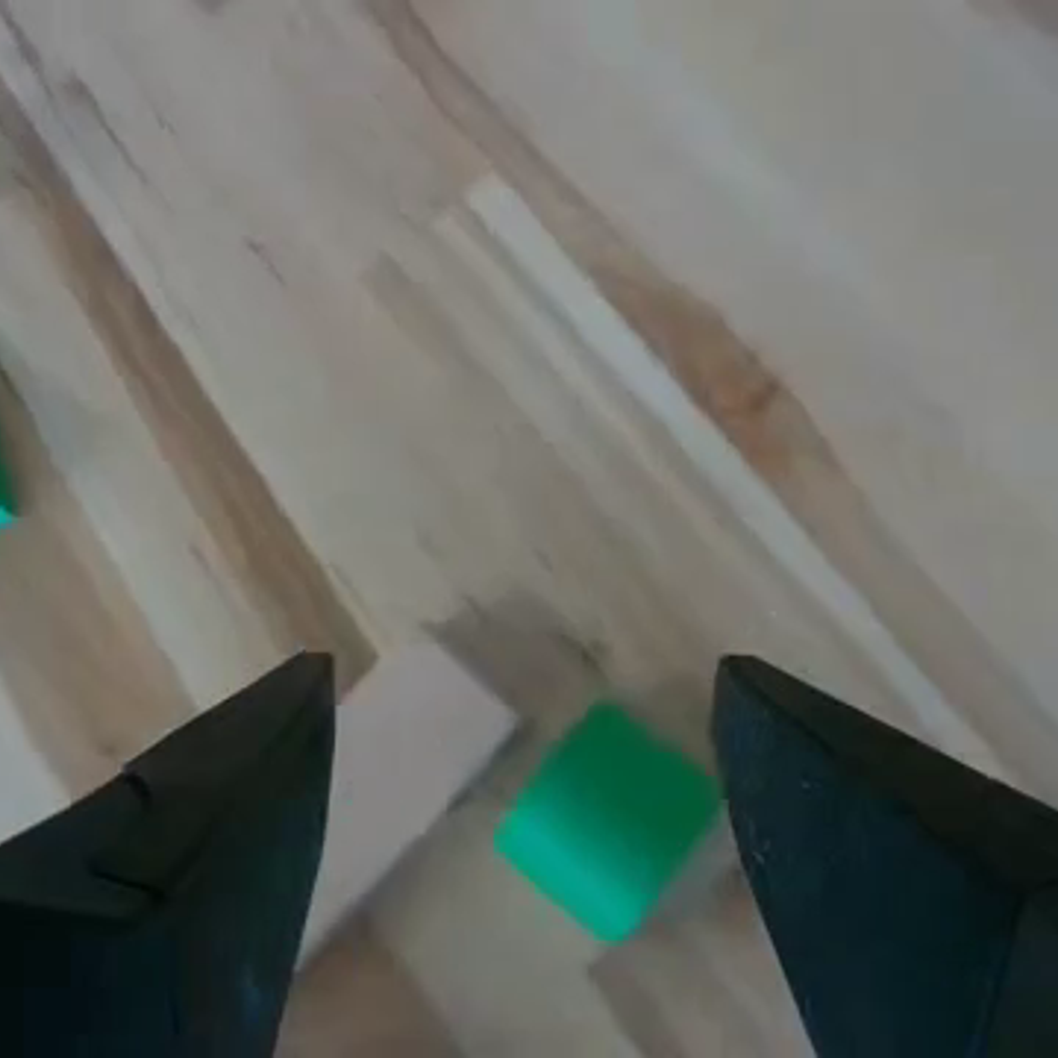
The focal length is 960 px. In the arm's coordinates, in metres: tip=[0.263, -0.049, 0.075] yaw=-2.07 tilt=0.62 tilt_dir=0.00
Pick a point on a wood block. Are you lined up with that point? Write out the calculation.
Wood block: at (421, 733)
Spot straight below the gripper: (650, 708)
Gap right in the picture ~ -0.046 m
Gap up in the picture ~ -0.006 m
Picture right, in the arm's axes = (cos(yaw), sin(yaw)) = (cos(-2.07), sin(-2.07)) = (-0.479, -0.878)
Picture up, in the arm's axes = (-sin(yaw), cos(yaw)) = (0.878, -0.479)
Move = gap right * picture right + gap up * picture up = -0.046 * (-0.479, -0.878) + (-0.006) * (0.878, -0.479) = (0.017, 0.043) m
Target = tip + move = (0.263, -0.049) + (0.017, 0.043) = (0.280, -0.006) m
Length of the move = sqrt(0.017**2 + 0.043**2) = 0.046 m
Lined up (within 0.02 m)? 0.046 >= 0.02, so no
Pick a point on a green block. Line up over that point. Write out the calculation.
Green block: at (609, 818)
Spot straight below the gripper: (650, 708)
Gap right in the picture ~ -0.006 m
Gap up in the picture ~ -0.020 m
Picture right, in the arm's axes = (cos(yaw), sin(yaw)) = (cos(-2.07), sin(-2.07)) = (-0.479, -0.878)
Picture up, in the arm's axes = (-sin(yaw), cos(yaw)) = (0.878, -0.479)
Move = gap right * picture right + gap up * picture up = -0.006 * (-0.479, -0.878) + (-0.020) * (0.878, -0.479) = (-0.015, 0.015) m
Target = tip + move = (0.263, -0.049) + (-0.015, 0.015) = (0.248, -0.034) m
Length of the move = sqrt((-0.015)**2 + 0.015**2) = 0.021 m
Already lined up (within 0.02 m)? 0.021 >= 0.02, so no
